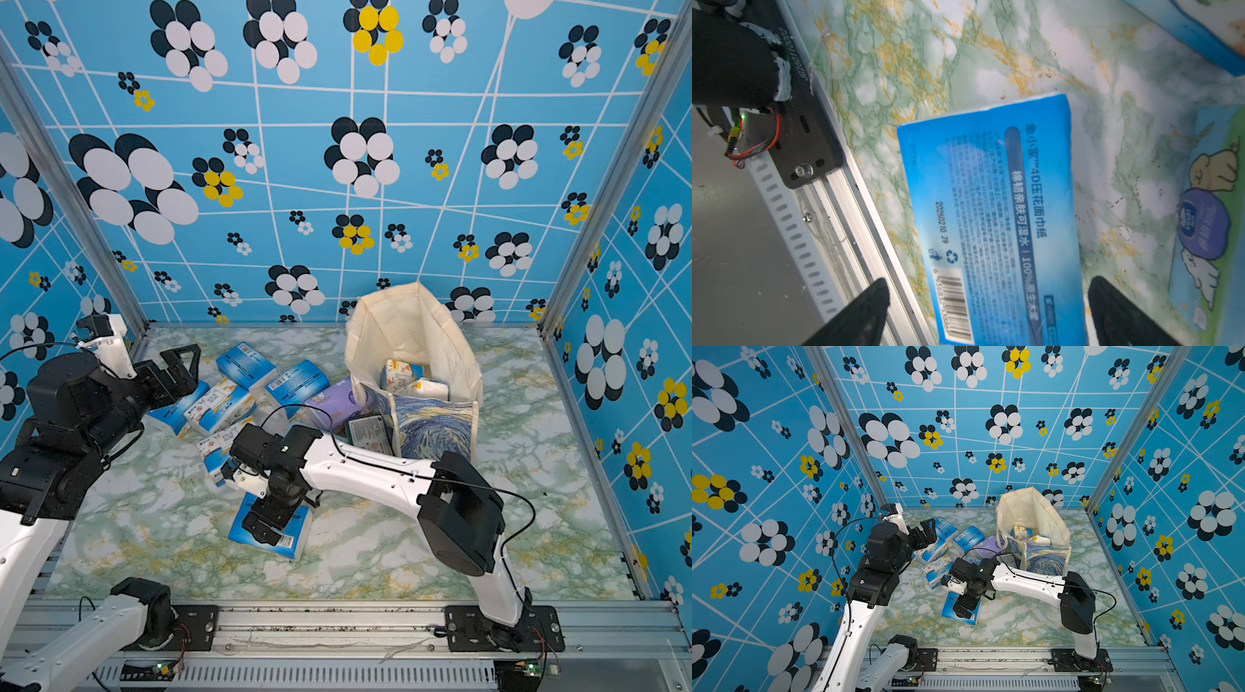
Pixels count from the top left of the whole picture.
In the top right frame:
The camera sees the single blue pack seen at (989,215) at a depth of 11.5cm.
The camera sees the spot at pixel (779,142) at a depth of 20.6cm.
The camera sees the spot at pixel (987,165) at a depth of 10.8cm.
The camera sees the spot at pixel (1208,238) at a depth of 10.7cm.
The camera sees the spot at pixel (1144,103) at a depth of 13.3cm.
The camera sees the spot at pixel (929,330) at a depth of 21.1cm.
